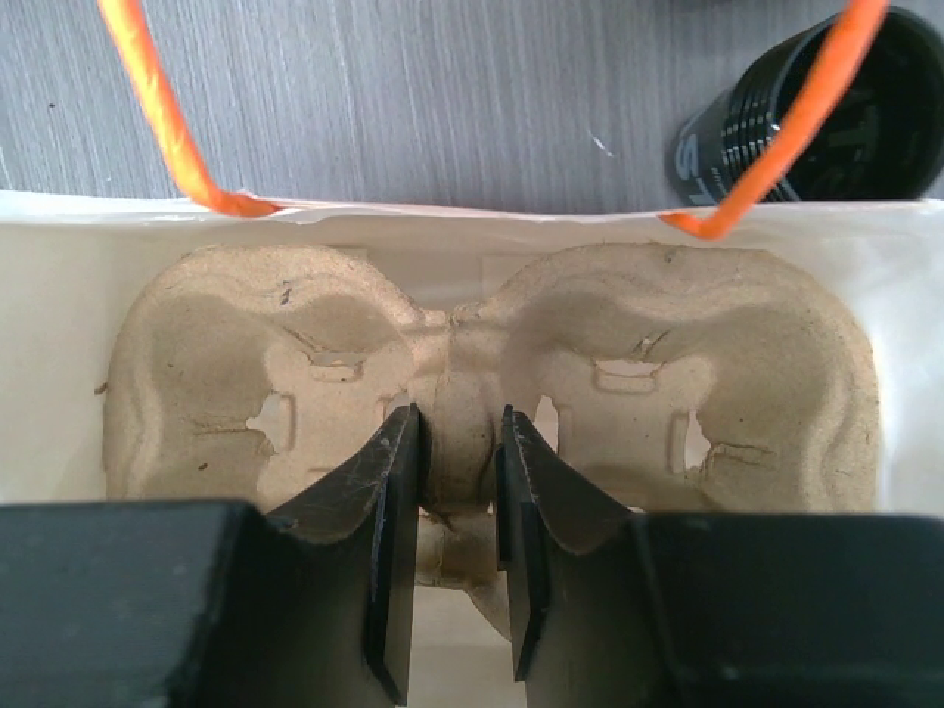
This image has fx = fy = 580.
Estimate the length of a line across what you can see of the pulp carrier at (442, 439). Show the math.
True span ≈ 20.3 cm
Edges: (103, 442), (878, 437)
Apparent span = √((878 − 103)² + (442 − 437)²) = 775 px
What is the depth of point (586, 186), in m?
0.362
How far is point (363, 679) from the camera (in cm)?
7.2
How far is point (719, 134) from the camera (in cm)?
28.1
